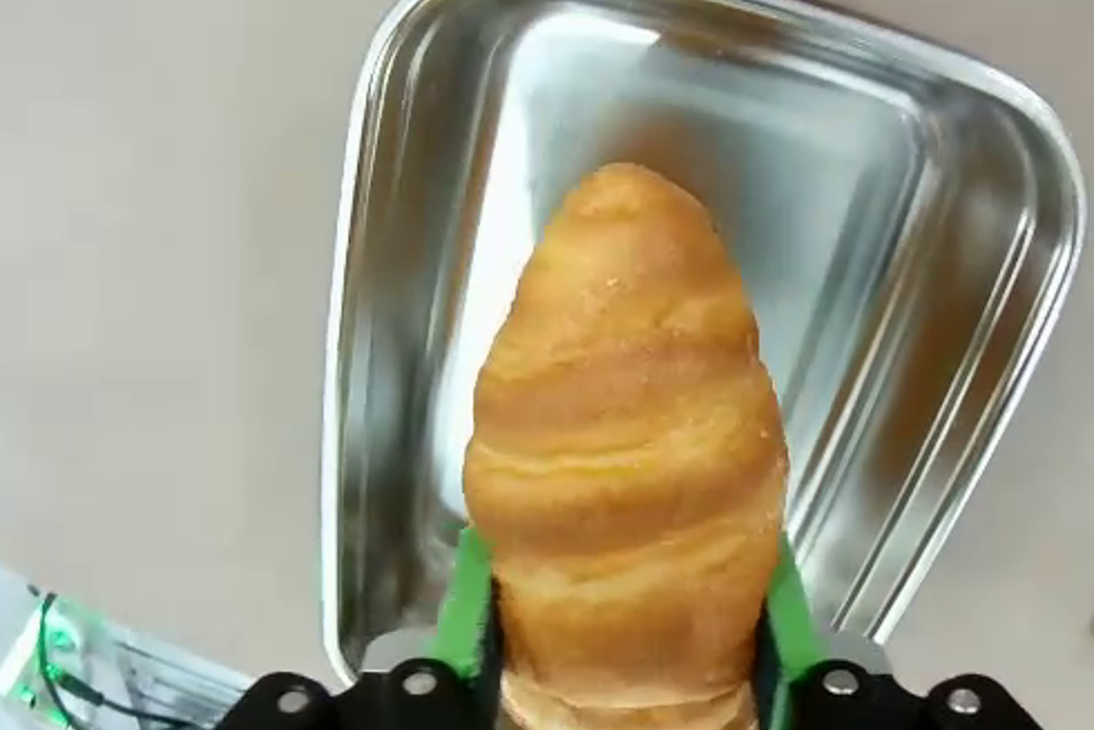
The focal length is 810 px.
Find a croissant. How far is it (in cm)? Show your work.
Pixel: (624, 427)
Endpoints: (462, 468), (782, 503)
Size in the image = sqrt((782 - 462)^2 + (503 - 468)^2) = 322 px
Physical size ≈ 5.0 cm
Depth = focal length * physical size / size in the image = 810 * 5.0 / 322 = 12.6 cm
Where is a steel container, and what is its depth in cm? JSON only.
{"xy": [947, 226], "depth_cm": 17.3}
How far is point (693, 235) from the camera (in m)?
0.118
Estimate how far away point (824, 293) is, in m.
0.190
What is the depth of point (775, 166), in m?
0.177
